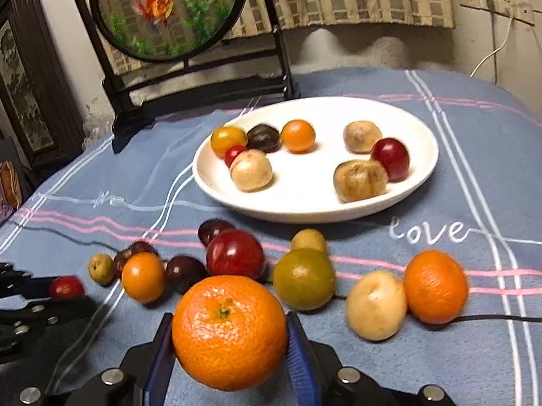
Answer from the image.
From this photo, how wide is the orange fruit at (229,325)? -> About 4.2 cm
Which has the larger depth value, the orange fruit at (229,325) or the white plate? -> The white plate
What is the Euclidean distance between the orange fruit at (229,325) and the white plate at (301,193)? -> About 19.1 cm
